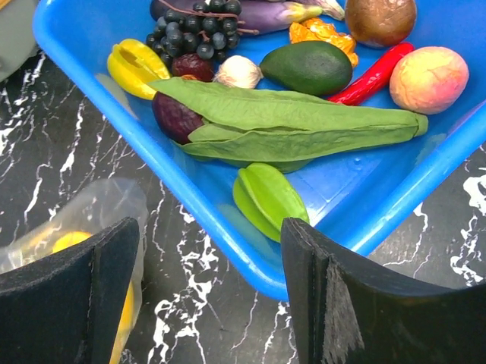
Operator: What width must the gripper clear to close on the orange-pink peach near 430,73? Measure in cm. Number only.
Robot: 6.2
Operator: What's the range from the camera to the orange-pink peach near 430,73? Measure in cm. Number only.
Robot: 29.6
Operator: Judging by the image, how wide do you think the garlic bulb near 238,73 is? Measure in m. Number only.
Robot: 0.048
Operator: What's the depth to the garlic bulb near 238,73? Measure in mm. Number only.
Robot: 365
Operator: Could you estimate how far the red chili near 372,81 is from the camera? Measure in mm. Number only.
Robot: 344
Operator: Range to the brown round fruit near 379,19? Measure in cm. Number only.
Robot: 32.2
